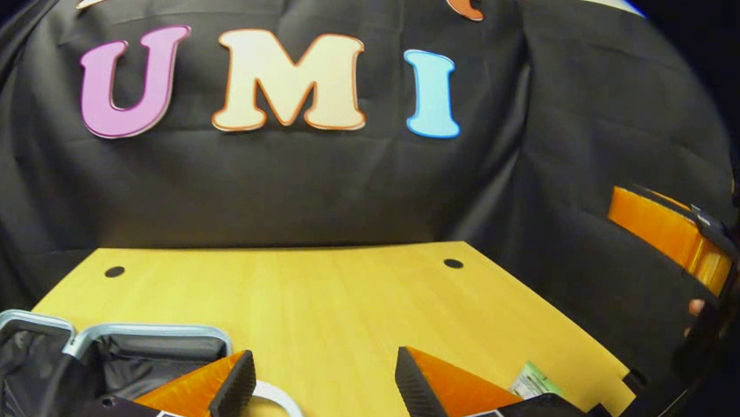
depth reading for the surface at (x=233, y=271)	52.0 cm.
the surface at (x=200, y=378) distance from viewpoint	8.0 cm.
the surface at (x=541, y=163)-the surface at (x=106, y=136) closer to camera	The surface at (x=106, y=136).
